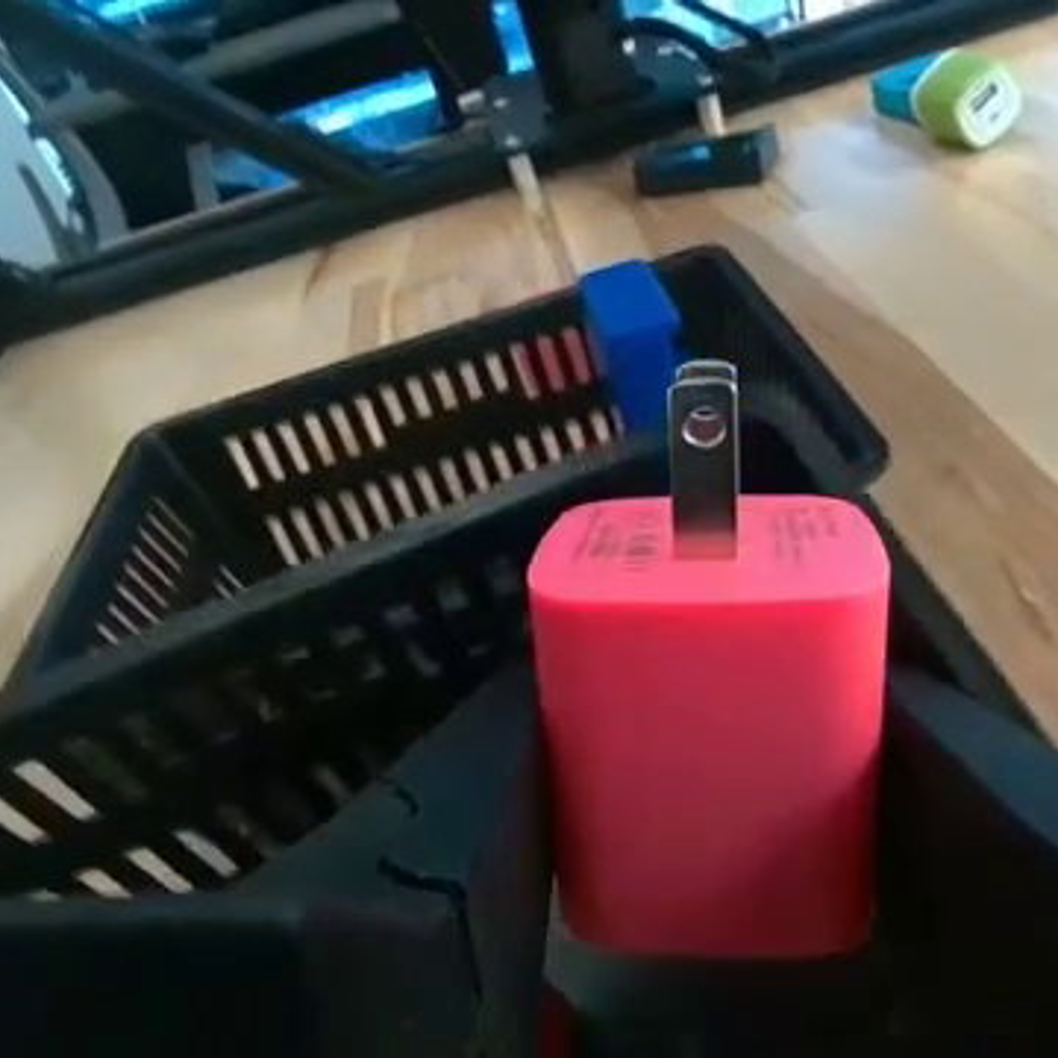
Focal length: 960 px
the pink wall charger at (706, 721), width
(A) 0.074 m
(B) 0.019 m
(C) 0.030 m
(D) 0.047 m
(C)
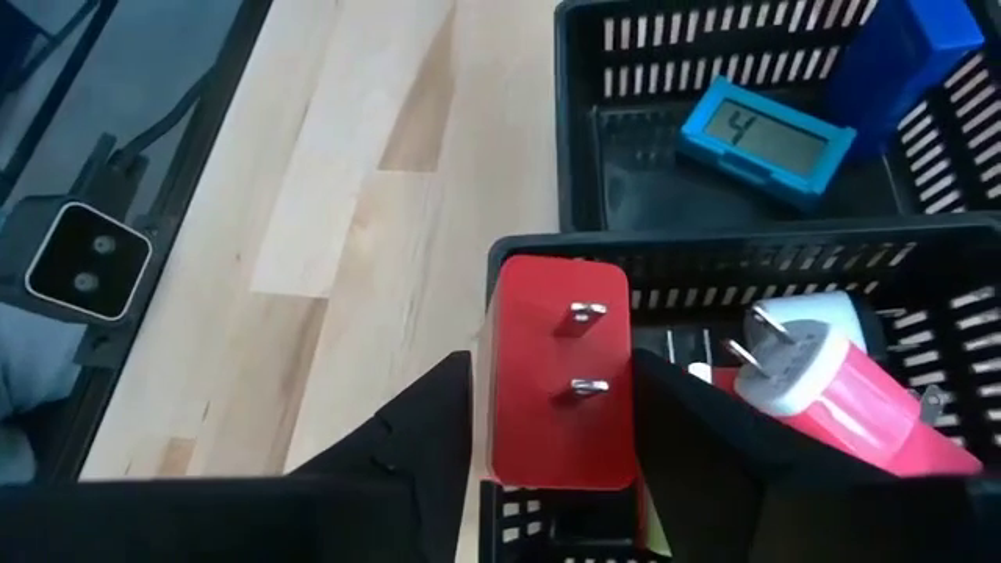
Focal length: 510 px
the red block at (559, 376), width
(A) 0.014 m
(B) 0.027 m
(B)
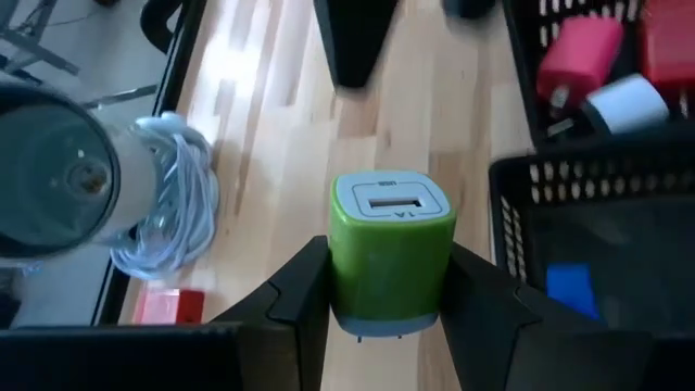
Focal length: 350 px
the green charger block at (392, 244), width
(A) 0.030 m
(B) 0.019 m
(A)
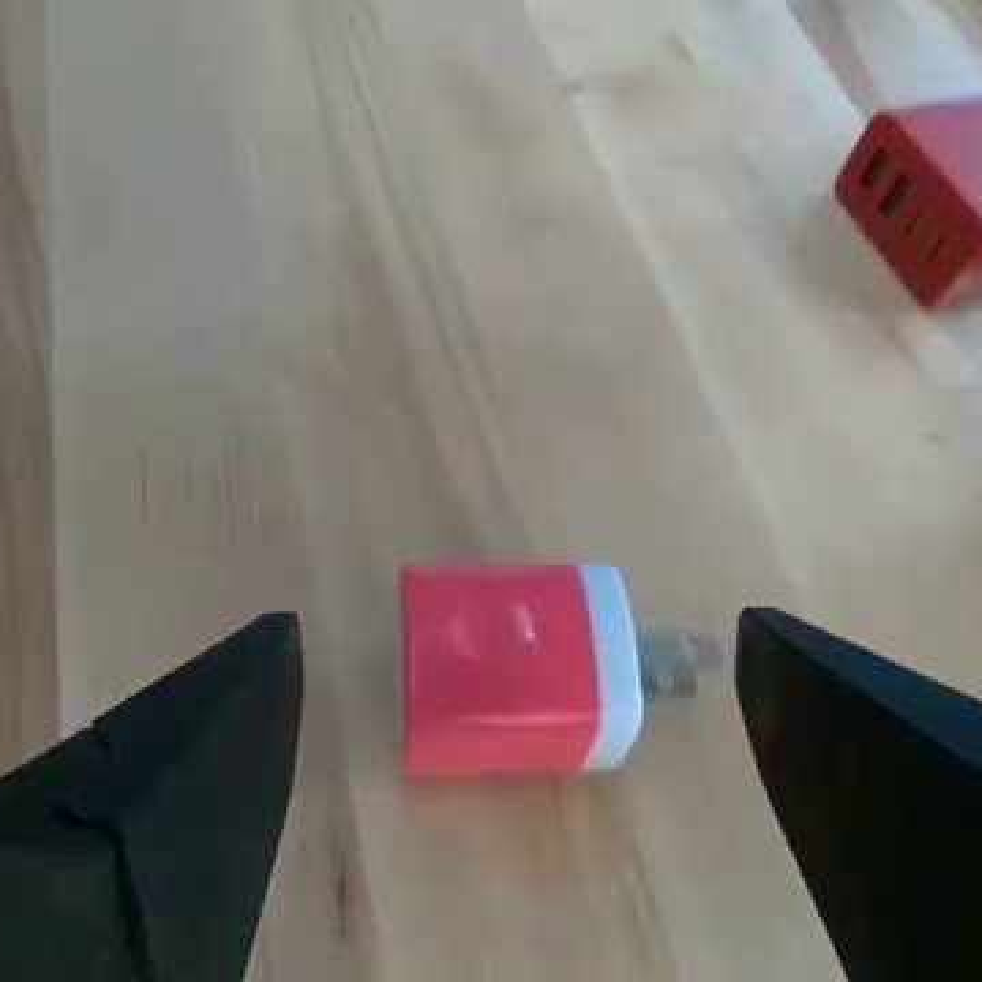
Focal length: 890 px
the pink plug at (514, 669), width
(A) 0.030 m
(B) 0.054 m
(A)
